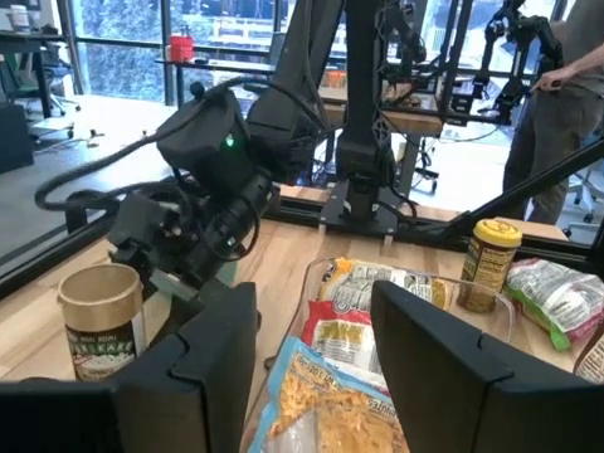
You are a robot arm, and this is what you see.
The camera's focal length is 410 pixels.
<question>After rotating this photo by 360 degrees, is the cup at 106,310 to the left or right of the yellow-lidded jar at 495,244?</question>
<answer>left</answer>
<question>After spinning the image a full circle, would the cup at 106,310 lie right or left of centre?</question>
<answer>left</answer>
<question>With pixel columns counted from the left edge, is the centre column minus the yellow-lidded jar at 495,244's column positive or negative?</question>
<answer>negative</answer>
